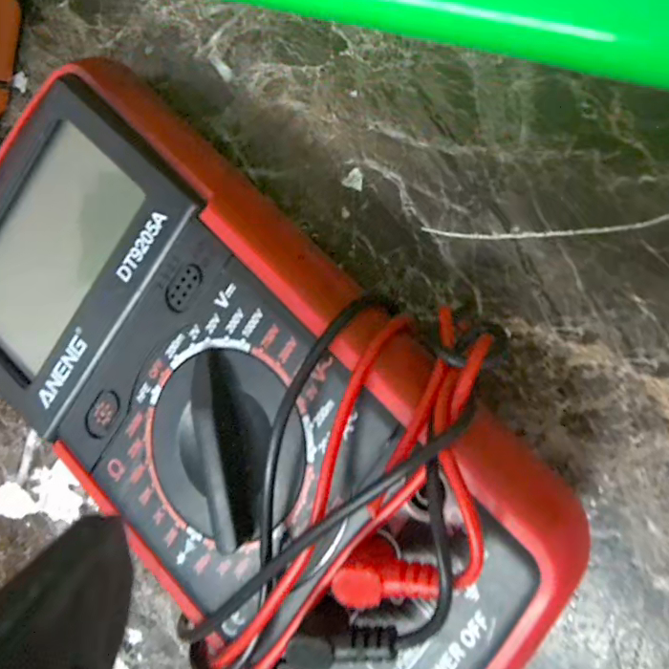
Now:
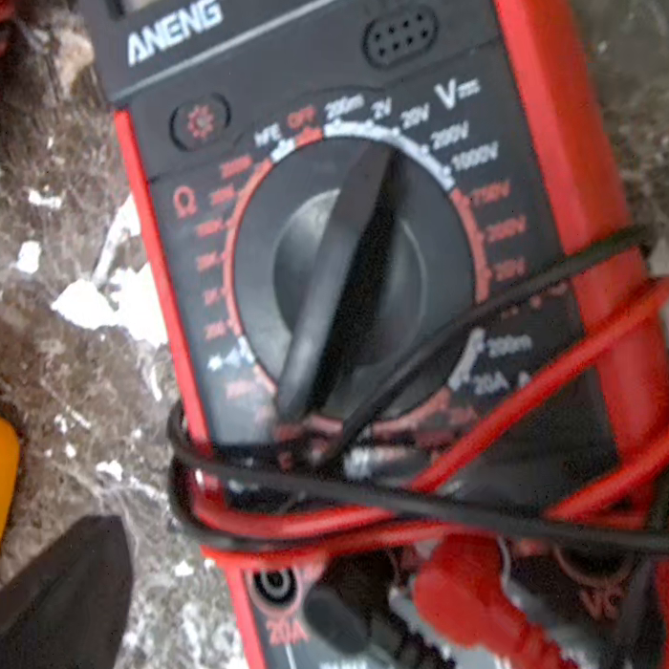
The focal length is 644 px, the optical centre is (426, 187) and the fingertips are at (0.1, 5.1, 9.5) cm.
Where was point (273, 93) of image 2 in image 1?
[134, 366]
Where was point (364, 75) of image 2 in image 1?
[176, 321]
